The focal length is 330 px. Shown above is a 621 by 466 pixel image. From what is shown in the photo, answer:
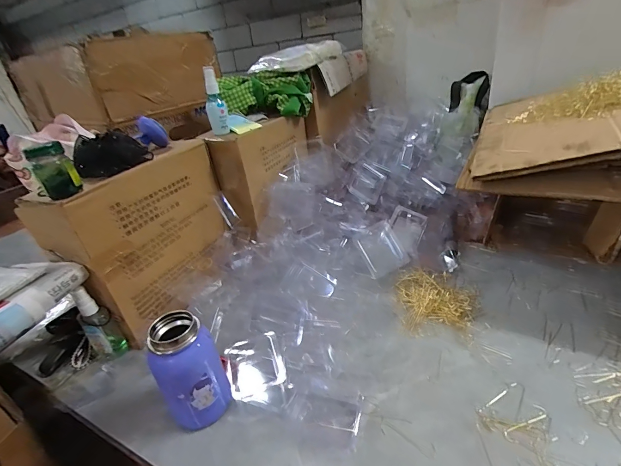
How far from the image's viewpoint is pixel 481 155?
559 mm

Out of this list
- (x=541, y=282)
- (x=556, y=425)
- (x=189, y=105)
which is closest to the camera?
(x=556, y=425)

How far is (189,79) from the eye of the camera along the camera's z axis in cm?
83.3

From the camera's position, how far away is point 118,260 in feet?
1.668

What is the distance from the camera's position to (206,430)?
41.8 cm

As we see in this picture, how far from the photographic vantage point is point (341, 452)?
375mm

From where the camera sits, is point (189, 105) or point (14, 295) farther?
point (189, 105)

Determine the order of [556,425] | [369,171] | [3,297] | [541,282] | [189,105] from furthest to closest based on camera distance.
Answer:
[189,105], [369,171], [541,282], [3,297], [556,425]

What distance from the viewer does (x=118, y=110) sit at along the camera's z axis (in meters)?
0.713

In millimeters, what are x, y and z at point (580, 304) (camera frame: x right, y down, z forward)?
(429, 113, 530)

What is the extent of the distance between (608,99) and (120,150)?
2.515 feet

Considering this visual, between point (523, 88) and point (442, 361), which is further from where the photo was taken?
point (523, 88)

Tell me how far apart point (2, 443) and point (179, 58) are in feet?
2.582

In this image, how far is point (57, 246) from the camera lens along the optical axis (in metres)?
0.484

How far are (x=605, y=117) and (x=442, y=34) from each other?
1.880 ft

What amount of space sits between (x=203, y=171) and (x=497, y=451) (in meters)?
0.604

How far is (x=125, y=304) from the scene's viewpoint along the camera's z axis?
1.742ft

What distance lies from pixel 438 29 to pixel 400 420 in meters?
0.970

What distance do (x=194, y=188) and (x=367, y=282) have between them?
1.195 feet

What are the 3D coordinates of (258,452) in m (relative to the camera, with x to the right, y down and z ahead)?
(-0.060, 0.254, 0.386)

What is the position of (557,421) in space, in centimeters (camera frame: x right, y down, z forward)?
(27.9, 21.2, 37.6)

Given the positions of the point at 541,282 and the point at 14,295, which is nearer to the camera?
the point at 14,295

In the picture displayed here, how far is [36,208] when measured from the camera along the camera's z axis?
1.459ft
